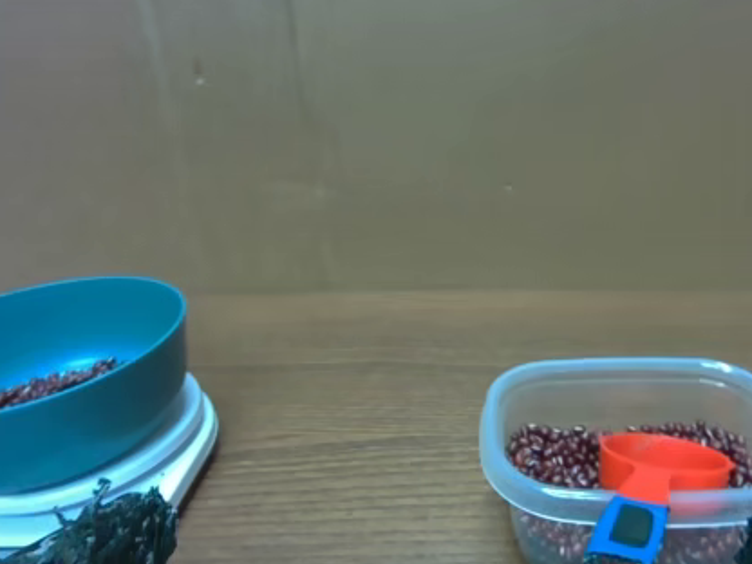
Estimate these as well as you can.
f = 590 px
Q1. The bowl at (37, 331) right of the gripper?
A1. no

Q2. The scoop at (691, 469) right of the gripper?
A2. yes

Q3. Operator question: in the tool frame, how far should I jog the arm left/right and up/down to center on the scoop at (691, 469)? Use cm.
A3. 11 cm right, 11 cm down

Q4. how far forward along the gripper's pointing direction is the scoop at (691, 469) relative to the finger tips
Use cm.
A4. 15 cm

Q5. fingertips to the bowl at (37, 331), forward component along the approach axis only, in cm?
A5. 28 cm

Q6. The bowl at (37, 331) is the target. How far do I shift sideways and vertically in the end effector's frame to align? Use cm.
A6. 30 cm left, 11 cm down

